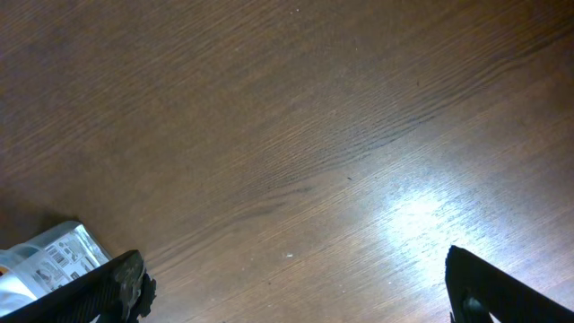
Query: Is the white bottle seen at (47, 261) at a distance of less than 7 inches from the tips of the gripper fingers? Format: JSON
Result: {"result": false}
